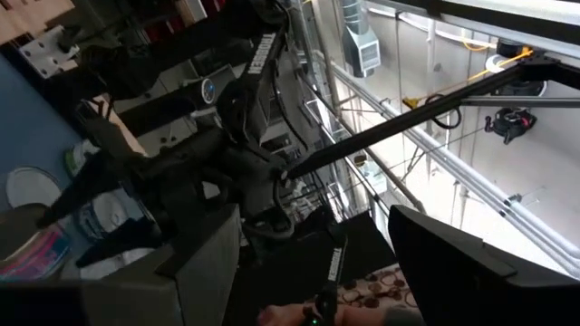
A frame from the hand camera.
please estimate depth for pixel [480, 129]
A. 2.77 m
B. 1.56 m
A
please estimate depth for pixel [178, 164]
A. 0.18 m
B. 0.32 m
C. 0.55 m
B
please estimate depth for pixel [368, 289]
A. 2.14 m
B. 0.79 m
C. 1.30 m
A
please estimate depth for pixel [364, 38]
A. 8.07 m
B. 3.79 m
B
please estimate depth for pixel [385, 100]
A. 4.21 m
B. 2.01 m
A
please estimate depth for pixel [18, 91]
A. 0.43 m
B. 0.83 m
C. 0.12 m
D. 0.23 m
A
